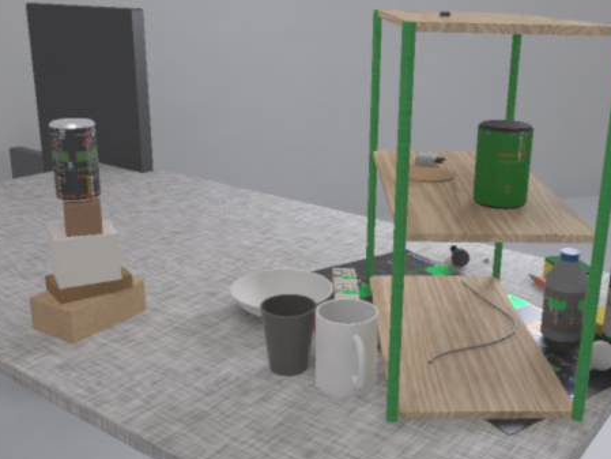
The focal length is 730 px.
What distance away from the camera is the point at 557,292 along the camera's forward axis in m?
1.129

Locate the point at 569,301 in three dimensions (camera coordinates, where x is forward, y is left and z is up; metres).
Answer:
(1.125, -0.418, -0.115)

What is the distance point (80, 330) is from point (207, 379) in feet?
0.804

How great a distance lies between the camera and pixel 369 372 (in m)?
1.009

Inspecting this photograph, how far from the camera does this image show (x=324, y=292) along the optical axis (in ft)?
4.202

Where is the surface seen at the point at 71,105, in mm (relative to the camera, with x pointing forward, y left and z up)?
(2350, 735, 391)

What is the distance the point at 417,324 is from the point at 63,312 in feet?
1.829

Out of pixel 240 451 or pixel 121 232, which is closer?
pixel 240 451

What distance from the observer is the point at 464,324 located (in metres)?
1.185

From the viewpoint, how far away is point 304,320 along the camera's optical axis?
1027 mm

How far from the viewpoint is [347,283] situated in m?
1.282

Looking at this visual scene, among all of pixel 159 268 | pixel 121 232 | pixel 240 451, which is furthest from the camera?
pixel 121 232

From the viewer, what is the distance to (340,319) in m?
1.062

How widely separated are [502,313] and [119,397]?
24.88 inches

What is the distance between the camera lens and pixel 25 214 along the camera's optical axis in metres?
1.809

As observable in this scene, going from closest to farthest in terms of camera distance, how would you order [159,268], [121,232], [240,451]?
[240,451]
[159,268]
[121,232]

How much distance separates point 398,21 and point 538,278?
67.1cm

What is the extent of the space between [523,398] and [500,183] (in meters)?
0.293

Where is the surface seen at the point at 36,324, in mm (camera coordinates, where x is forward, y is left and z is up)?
(1204, 431, -153)

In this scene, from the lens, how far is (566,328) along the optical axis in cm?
113.9

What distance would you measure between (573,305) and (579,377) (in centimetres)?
23.3

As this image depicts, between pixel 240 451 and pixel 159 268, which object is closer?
pixel 240 451
